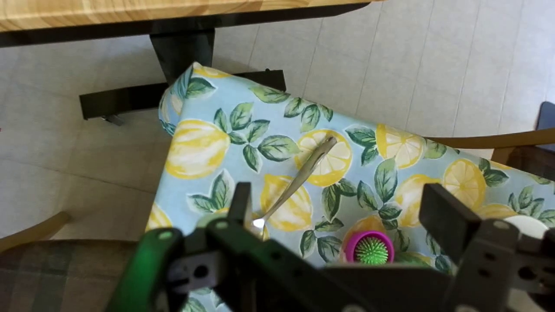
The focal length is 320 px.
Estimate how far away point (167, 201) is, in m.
0.370
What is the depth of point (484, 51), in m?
1.411
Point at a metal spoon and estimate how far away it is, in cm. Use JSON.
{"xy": [322, 150], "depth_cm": 41.0}
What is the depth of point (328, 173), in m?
0.416
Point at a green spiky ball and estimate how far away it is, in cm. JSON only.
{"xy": [370, 250], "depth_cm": 39.4}
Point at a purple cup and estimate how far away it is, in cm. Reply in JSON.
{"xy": [359, 235], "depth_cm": 39.0}
